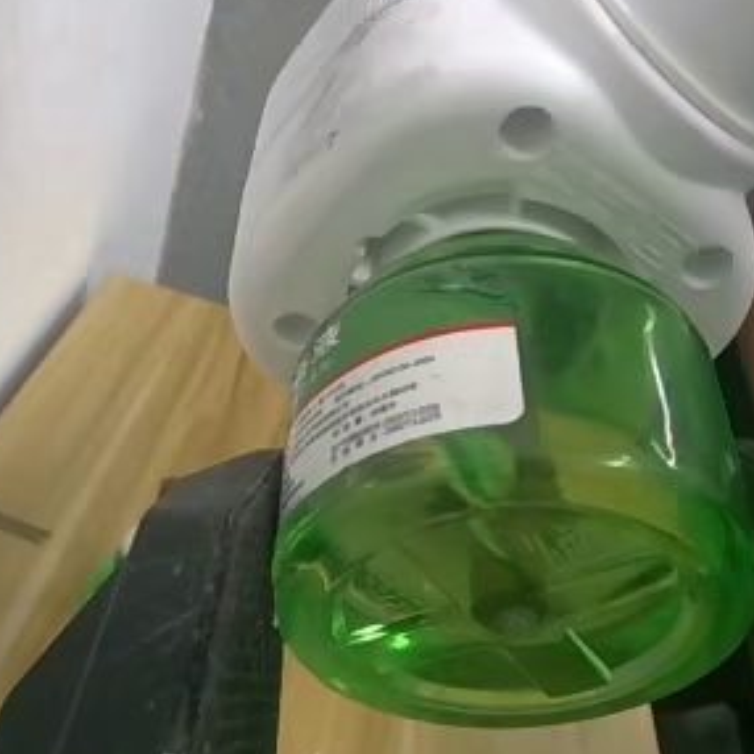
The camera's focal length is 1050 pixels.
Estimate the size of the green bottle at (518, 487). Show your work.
Real span: about 4.6 cm
Opposite edges: (518, 233), (518, 723)
Apparent span = 723 - 233 = 490 px
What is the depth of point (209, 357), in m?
0.547
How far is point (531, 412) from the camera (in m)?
0.079
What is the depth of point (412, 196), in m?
0.100
